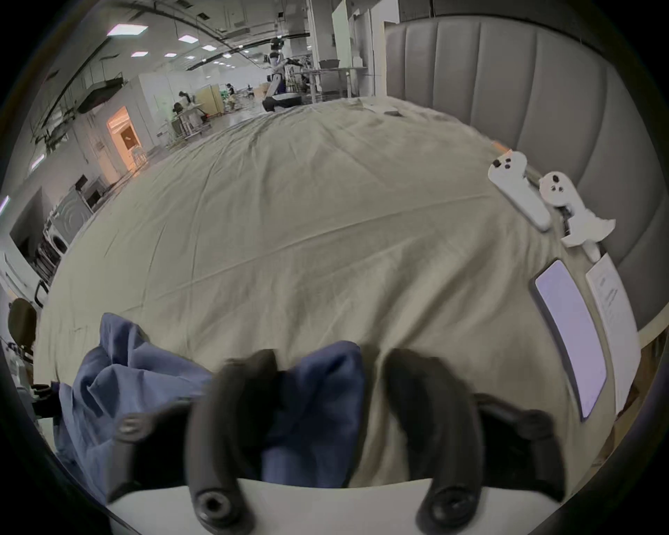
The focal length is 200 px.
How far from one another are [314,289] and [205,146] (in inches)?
24.34

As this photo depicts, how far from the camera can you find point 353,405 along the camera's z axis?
0.286 ft

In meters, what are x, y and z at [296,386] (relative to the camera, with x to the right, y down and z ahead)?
(-0.021, 0.064, 0.094)

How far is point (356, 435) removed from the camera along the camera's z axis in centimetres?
7.8

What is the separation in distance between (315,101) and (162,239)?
4136 mm

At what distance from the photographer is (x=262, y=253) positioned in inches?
6.24

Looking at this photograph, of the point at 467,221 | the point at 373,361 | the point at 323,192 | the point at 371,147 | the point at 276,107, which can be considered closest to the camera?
the point at 373,361

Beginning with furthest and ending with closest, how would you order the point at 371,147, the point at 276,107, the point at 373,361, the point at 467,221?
the point at 276,107
the point at 371,147
the point at 467,221
the point at 373,361

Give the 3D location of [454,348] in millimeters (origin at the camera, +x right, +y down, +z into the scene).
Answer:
(74, 50, 101)

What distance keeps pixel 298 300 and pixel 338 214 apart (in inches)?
3.47

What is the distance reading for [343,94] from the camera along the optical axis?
3.31 meters

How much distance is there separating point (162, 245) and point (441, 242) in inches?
12.01

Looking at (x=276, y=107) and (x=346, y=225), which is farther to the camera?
(x=276, y=107)

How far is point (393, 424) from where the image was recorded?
81 millimetres

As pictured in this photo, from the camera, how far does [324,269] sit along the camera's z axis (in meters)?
0.14

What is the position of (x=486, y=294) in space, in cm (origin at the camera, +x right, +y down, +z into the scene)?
(11.3, 2.0, 11.8)

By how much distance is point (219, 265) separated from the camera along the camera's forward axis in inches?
6.11

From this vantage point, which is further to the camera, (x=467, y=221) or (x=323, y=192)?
(x=323, y=192)

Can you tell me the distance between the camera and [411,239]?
0.15 metres

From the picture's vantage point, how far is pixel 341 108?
47.7cm

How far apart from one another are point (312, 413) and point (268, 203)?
0.19 m

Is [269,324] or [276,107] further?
[276,107]

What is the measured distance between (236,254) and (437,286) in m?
0.17
